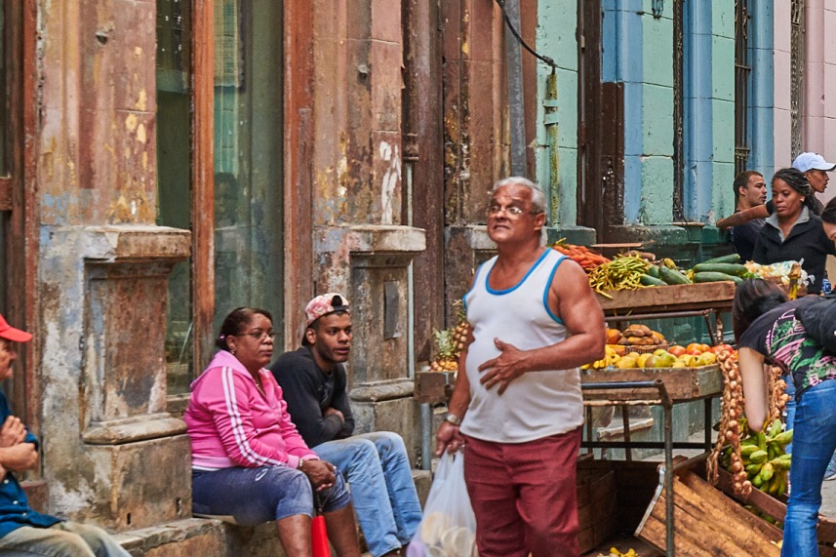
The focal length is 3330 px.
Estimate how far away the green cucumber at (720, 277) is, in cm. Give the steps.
Opposite edges: (693, 277), (741, 277)
Real span ≈ 23.7 cm
Apparent span = 741 − 693 = 48 px
Depth = focal length × real span ÷ apparent span = 3330 × 23.7 ÷ 48 = 1644.2 cm
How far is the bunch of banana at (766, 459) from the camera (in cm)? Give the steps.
Opposite edges: (775, 419), (775, 497)
Real span ≈ 35.8 cm
Apparent span = 497 − 419 = 78 px
Depth = focal length × real span ÷ apparent span = 3330 × 35.8 ÷ 78 = 1528.4 cm
